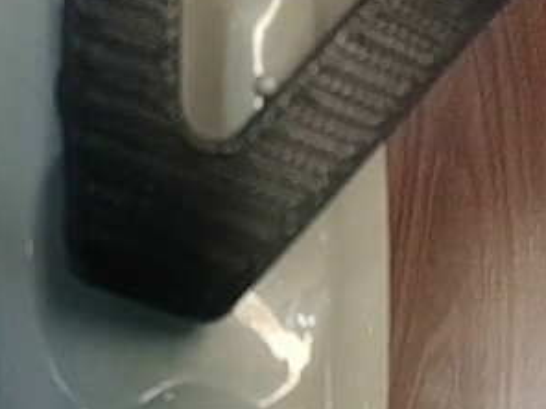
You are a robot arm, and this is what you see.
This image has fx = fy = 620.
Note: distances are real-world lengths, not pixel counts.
Determine the distance from the point at (x=484, y=153) to the point at (x=320, y=295).
246mm
Determine the distance from the point at (x=465, y=198) to the point at (x=194, y=339).
242mm
Determine the distance from the point at (x=500, y=122) to the point at (x=454, y=218).
57mm
